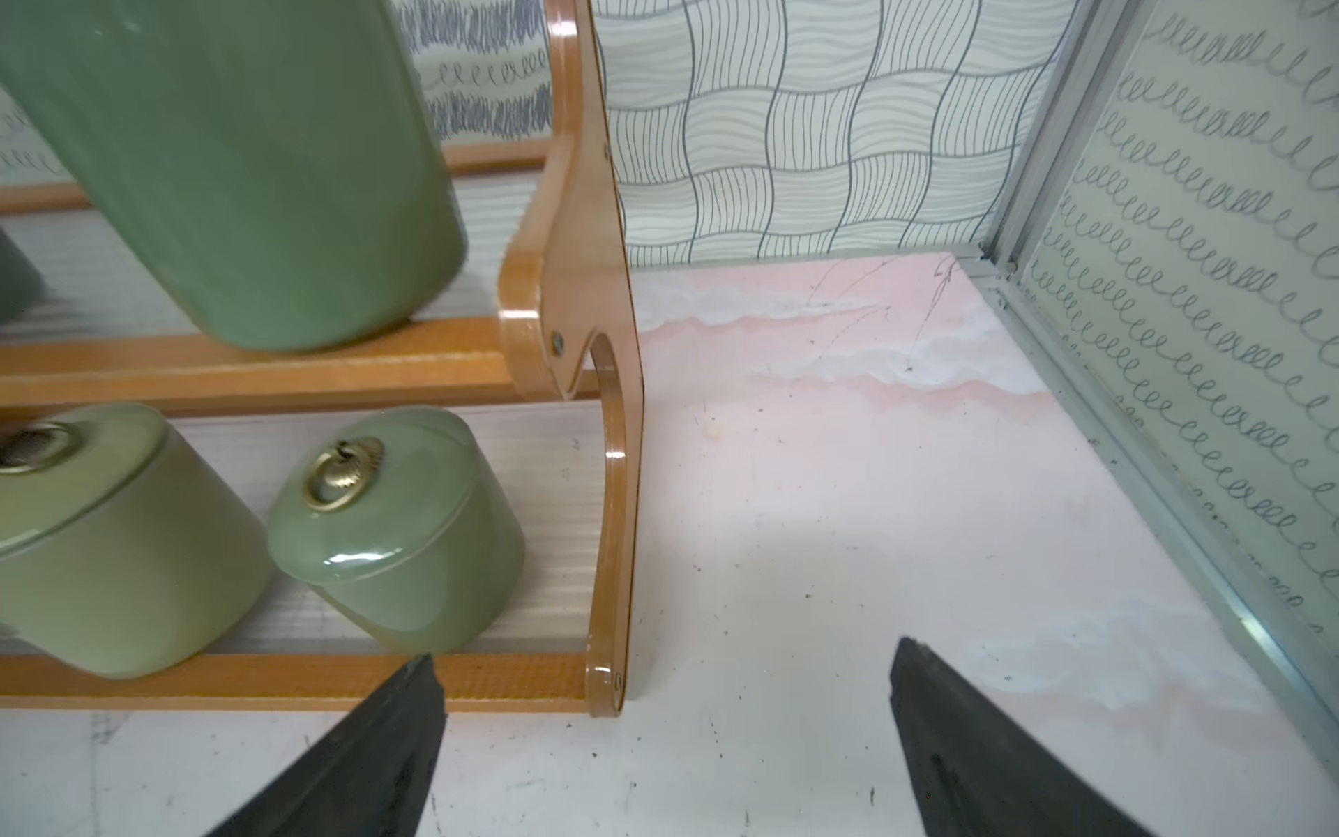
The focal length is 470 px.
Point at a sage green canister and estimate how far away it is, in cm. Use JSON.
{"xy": [392, 521], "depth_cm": 15.7}
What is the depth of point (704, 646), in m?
0.219
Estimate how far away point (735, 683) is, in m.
0.208
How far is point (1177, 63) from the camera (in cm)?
29.9
